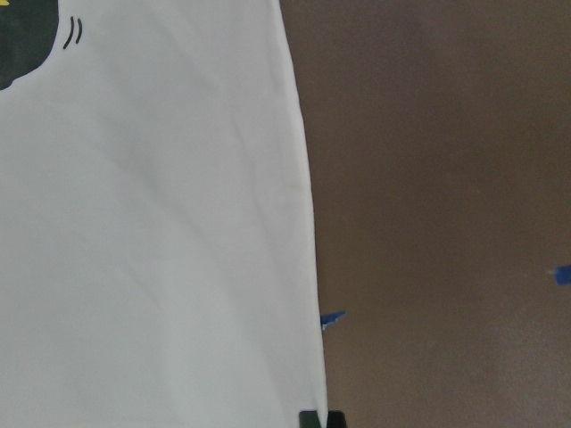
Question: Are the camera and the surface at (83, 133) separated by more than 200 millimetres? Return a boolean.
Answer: True

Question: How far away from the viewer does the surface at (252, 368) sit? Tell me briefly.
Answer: The camera is 241 millimetres from the surface at (252, 368).

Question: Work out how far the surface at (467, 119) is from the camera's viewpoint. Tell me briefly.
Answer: It's 234 millimetres away.

